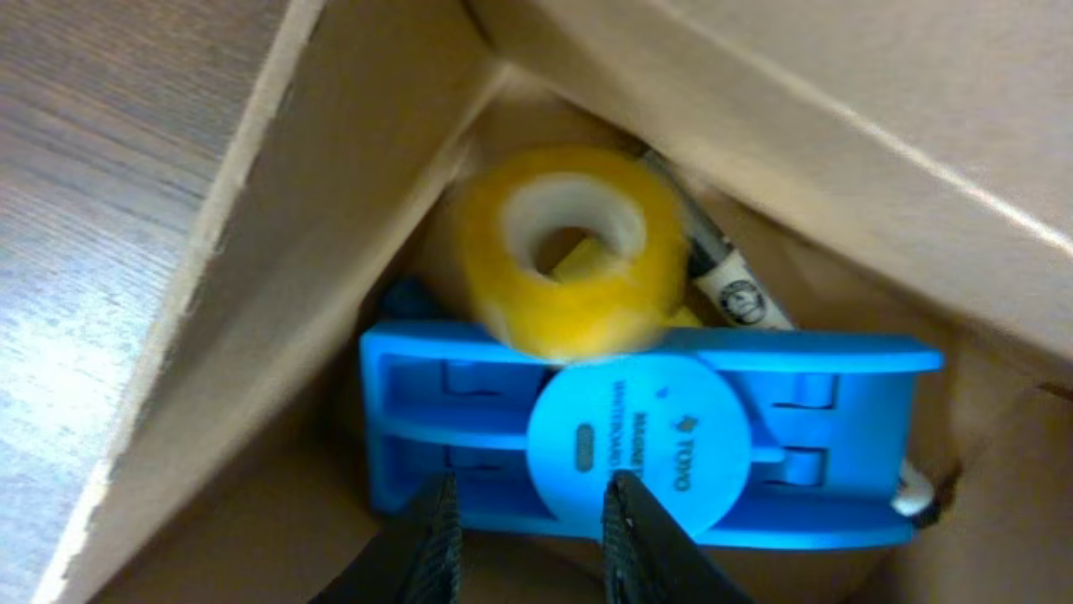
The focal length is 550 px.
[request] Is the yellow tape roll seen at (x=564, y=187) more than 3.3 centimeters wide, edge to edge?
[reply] Yes.
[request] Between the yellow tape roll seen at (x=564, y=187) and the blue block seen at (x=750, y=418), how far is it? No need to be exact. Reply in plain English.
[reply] The blue block seen at (x=750, y=418) and the yellow tape roll seen at (x=564, y=187) sit about 7 centimeters from each other.
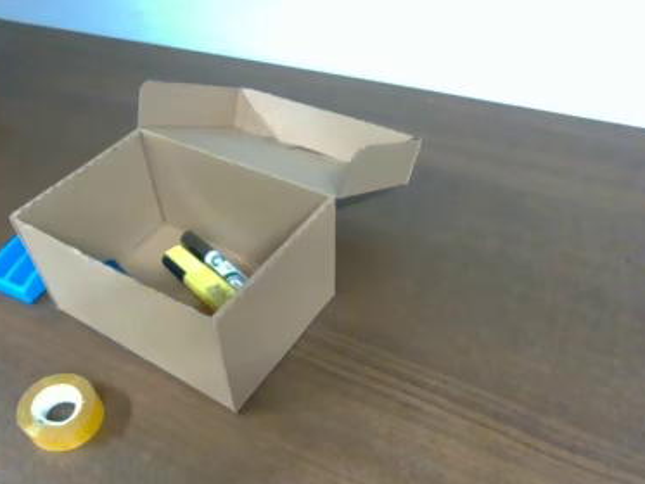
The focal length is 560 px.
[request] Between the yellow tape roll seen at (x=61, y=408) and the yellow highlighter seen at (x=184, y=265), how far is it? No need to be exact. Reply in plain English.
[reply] The yellow highlighter seen at (x=184, y=265) and the yellow tape roll seen at (x=61, y=408) sit about 15 centimeters from each other.
